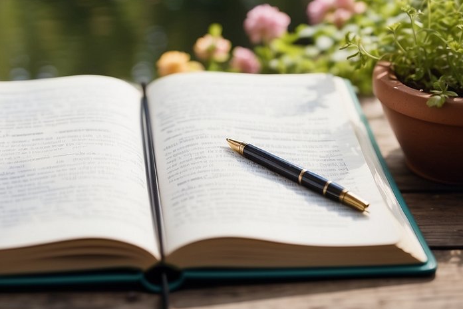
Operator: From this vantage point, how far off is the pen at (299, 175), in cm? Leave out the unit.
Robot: 92.6
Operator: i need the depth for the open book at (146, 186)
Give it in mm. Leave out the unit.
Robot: 928
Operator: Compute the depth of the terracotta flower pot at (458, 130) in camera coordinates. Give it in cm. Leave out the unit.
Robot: 98.5
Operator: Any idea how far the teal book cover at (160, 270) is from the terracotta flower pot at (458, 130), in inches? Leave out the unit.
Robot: 12.2
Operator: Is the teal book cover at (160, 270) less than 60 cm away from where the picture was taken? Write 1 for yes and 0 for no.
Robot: 0
